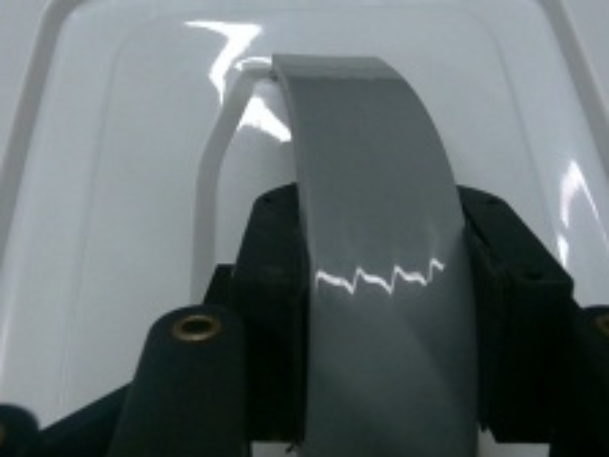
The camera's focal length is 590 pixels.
Could you figure out which of the spot at [439, 257] and the spot at [120, 145] is farther away? Answer: The spot at [120, 145]
Which is nearer to the camera, would you say: the lid @ [88, 140] or the spot at [373, 395]? Answer: The spot at [373, 395]
What is the direct line distance between the spot at [218, 164] and the lid @ [88, 140]? Answer: About 0.05 m
